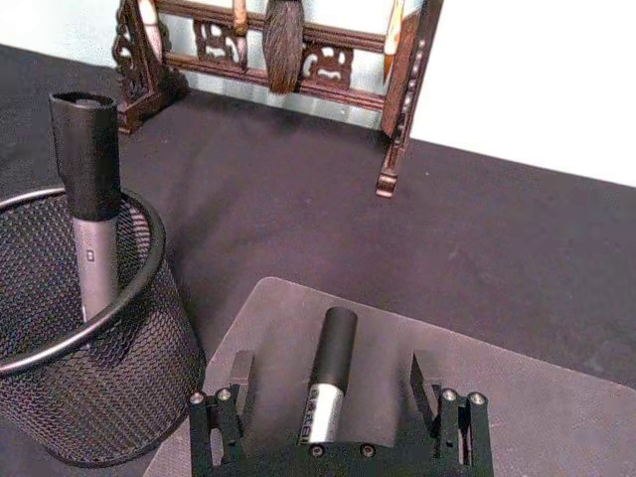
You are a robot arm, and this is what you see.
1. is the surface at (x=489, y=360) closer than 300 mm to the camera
Yep
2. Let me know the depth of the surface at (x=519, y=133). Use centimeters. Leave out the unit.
35.2
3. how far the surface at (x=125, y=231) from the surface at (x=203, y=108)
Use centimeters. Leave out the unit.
27.7
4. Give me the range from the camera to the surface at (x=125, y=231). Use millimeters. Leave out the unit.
175
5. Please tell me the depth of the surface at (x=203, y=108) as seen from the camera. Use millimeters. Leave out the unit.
414
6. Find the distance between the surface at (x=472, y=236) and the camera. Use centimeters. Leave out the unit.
29.6
